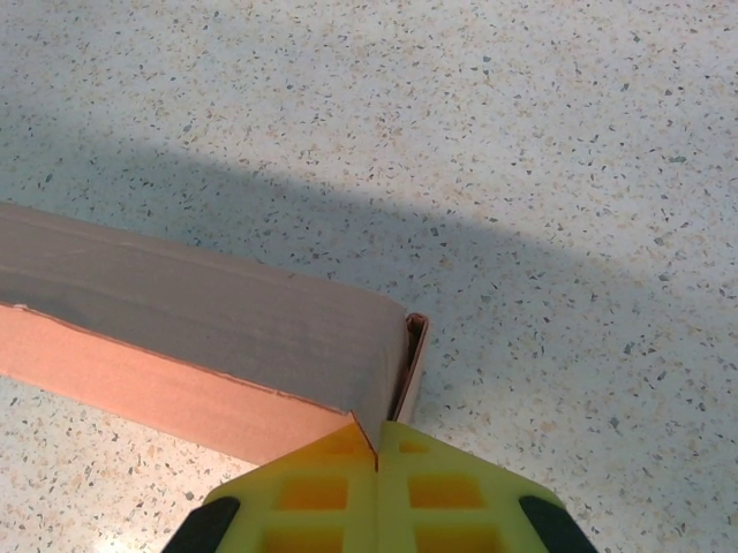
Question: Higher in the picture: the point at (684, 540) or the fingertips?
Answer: The fingertips

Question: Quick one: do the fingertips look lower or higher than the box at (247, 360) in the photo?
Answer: Lower

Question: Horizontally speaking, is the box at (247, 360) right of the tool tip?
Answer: No

